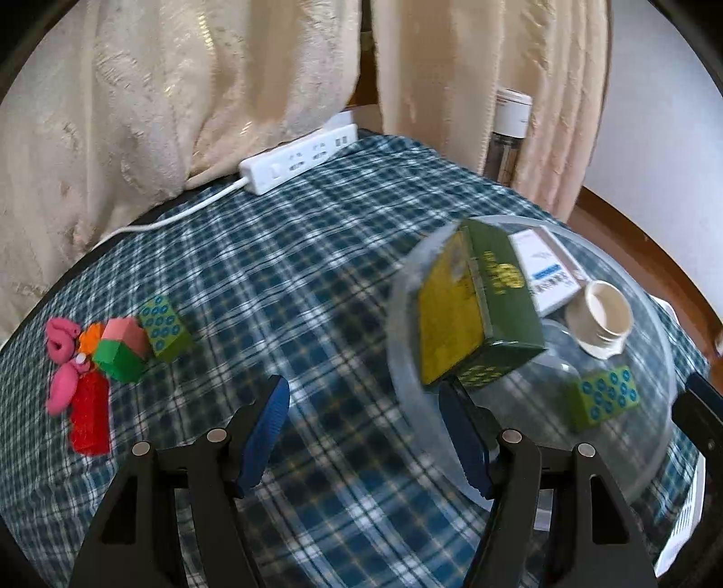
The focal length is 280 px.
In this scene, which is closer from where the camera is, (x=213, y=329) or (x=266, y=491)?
(x=266, y=491)

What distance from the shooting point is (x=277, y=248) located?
233 mm

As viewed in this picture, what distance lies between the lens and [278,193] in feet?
0.981

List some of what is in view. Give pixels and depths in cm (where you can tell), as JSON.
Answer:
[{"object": "pink toy", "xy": [65, 386]}, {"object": "white power strip", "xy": [298, 158], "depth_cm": 31.5}, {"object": "clear plastic basin", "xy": [409, 407]}, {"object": "white medicine box", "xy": [542, 267], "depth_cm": 16.4}, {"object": "green dotted block", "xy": [606, 398]}]

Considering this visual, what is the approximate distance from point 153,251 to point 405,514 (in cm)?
34.1

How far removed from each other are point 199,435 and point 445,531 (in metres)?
0.145

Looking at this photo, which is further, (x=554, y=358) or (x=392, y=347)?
(x=554, y=358)

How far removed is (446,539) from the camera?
3.74 inches

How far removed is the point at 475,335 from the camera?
3.73 inches

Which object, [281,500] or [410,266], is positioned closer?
[281,500]

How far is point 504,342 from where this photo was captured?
8.9cm

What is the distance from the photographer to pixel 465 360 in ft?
0.329

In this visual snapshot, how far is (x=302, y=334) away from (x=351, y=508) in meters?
0.108

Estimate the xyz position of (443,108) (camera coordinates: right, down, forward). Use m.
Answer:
(0.143, -0.348, 0.385)

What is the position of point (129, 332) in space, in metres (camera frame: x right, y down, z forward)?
(-0.169, 0.019, 0.149)

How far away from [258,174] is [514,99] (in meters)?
0.480

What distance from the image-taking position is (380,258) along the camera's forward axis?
0.706 ft

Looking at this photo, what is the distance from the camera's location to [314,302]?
0.191 m
